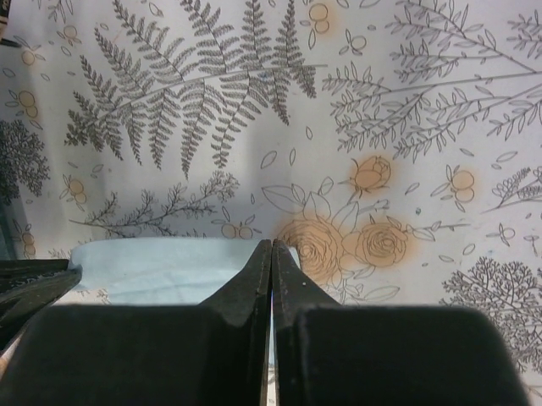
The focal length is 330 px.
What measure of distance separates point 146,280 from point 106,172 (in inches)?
2.83

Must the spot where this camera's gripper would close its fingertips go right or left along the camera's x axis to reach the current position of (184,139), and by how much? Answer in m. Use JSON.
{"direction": "left", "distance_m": 0.050}

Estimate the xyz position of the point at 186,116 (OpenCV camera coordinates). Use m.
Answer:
(-0.049, -0.051, 0.186)

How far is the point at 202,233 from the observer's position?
8.02 inches

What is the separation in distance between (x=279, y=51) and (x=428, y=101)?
0.078 metres

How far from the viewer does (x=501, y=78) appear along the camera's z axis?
0.498ft

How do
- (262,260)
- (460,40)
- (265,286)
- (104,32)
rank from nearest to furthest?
(265,286) → (262,260) → (460,40) → (104,32)

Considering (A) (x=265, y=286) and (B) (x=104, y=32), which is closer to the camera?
(A) (x=265, y=286)

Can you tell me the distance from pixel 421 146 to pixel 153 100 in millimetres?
147

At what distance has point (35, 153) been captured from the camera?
212 mm

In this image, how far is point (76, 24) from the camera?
18.5 cm

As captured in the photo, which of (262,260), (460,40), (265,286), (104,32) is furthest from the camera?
(104,32)

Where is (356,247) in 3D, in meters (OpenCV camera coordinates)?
(0.046, 0.023, 0.187)

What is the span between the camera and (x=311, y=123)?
17.4cm

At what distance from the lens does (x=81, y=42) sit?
7.35 inches

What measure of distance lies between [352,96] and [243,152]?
65 millimetres

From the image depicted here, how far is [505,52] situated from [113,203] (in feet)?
0.745

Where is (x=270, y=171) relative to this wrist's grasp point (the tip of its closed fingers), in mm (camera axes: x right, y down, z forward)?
(0, -39, 36)

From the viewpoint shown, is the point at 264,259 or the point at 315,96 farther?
the point at 315,96

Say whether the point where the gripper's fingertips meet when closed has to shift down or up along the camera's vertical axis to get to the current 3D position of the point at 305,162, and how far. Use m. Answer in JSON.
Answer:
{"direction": "up", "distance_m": 0.043}

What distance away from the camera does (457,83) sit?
15.6 cm

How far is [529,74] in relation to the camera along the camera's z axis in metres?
0.150

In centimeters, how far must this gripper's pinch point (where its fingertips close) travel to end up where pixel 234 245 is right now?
4.9

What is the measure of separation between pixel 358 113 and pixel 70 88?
0.168 meters

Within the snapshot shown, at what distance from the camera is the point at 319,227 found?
18.8 cm

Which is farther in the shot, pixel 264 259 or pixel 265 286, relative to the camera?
pixel 264 259

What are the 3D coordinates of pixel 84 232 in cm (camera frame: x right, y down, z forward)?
(-12.8, 1.7, 22.1)
